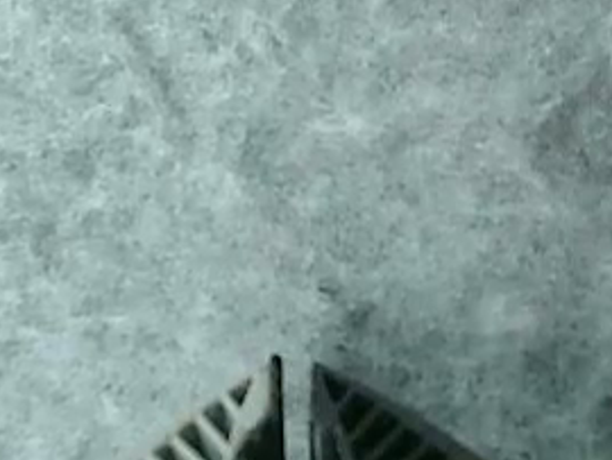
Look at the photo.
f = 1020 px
Comparing point (409, 433) and point (418, 180), the smaller distance from the camera belongs to point (409, 433).
The depth of point (447, 114) is 15 cm.
A straight line from point (447, 114) to point (313, 284) would be 3 cm long.
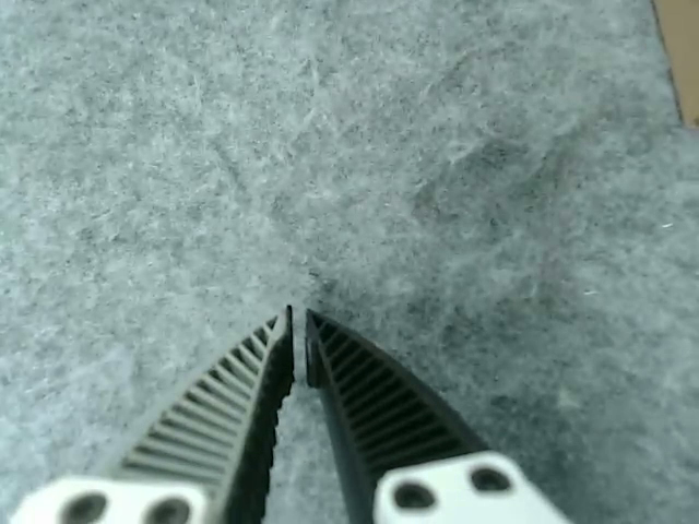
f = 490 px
The depth of point (521, 60) is 16 cm.
A straight line from point (8, 324) to point (608, 250) would be 18 cm long.
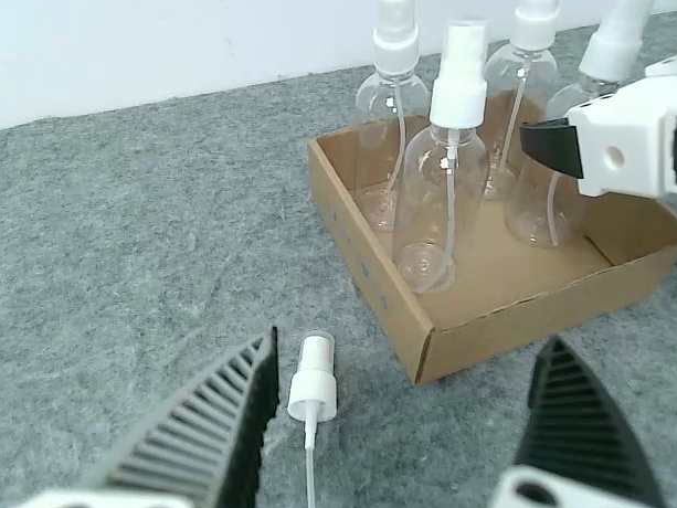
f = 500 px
The depth of point (311, 361) is 22 cm.
A straight line from point (408, 249) to point (367, 398) would be 8 cm long.
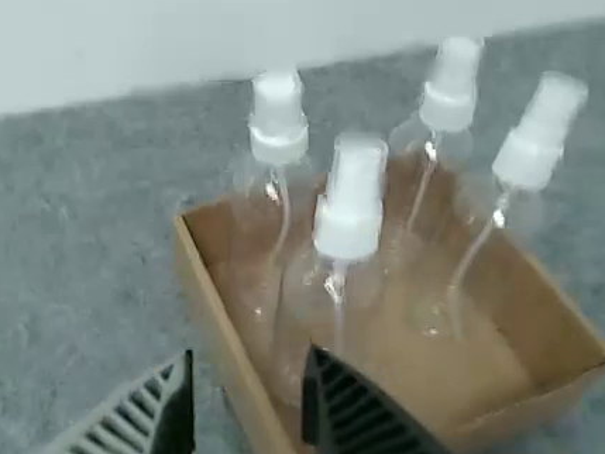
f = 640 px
The depth of point (443, 2) is 46 cm.
A straight line from point (563, 113) to point (443, 2) would be 25 cm long.
